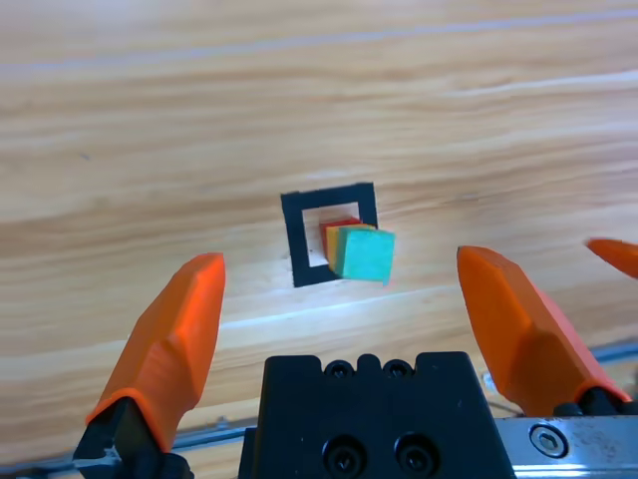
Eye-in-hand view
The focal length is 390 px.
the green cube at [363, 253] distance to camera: 31 cm
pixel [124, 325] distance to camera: 41 cm
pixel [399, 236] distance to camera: 44 cm
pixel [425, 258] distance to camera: 45 cm
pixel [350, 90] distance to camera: 41 cm
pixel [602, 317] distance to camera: 49 cm
